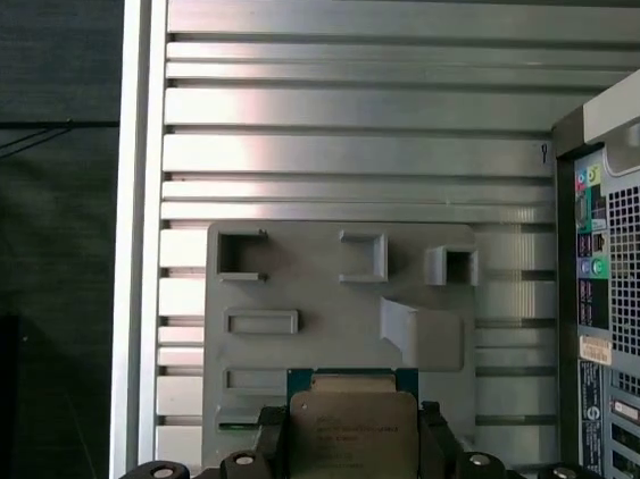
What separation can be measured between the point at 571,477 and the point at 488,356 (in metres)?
0.28

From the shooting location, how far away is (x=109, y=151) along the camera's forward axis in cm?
125.0

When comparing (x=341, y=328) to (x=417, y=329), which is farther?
(x=341, y=328)

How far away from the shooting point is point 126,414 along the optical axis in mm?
362

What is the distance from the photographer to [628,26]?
0.39m

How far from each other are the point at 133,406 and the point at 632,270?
1.256ft

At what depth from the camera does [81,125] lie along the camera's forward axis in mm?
1153

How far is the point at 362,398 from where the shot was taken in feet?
0.49

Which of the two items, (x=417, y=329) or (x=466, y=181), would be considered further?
(x=466, y=181)

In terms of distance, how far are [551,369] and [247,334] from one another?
253 mm

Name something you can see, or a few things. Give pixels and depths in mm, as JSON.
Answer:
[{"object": "fixture tray", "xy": [304, 271], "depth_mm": 365}, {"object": "cpu", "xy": [352, 448], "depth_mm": 147}, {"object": "table", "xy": [362, 119], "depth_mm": 382}]

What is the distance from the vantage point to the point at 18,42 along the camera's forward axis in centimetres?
128.2

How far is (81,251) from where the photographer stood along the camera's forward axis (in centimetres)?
122.1

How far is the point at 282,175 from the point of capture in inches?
14.91

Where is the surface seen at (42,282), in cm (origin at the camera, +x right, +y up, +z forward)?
(-74.6, -11.5, 121.0)

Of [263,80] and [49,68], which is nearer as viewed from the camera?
[263,80]

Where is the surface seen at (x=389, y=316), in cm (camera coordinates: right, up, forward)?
(5.2, -5.8, 33.7)

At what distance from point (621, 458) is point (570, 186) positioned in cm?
20.9
